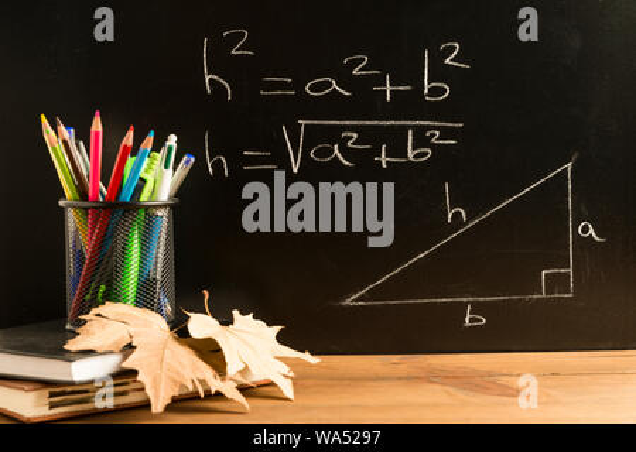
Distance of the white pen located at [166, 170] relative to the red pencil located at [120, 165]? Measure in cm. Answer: 3.8 centimetres
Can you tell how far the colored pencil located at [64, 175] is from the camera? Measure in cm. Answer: 82.6 centimetres
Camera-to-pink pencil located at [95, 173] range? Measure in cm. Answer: 81.7 centimetres
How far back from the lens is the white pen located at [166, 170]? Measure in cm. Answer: 82.9 centimetres
